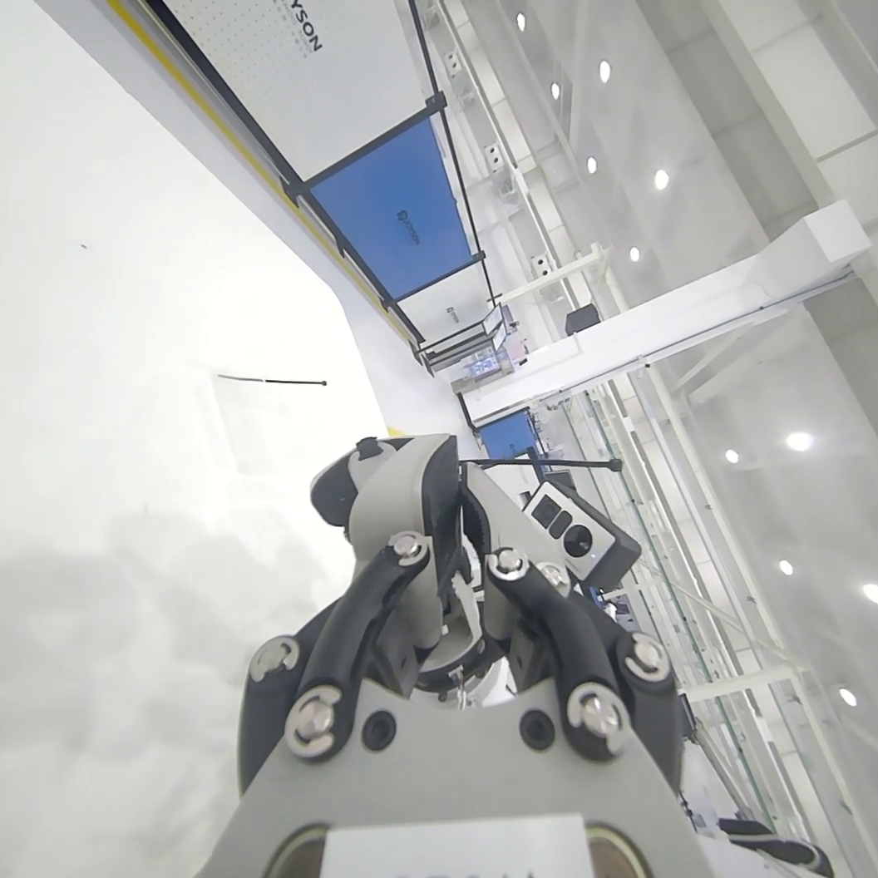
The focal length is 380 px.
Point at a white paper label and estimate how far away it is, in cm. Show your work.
Position in the image: (521, 845)
Edges: (325, 846), (587, 846)
Size in pixels = 587 - 325 = 262 px
Actual size ≈ 3.6 cm
Depth = focal length · actual size / size in pixels = 380 · 3.6 / 262 = 5.2 cm
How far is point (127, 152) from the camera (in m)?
0.30
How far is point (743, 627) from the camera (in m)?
4.32
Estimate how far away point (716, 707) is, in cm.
439.9
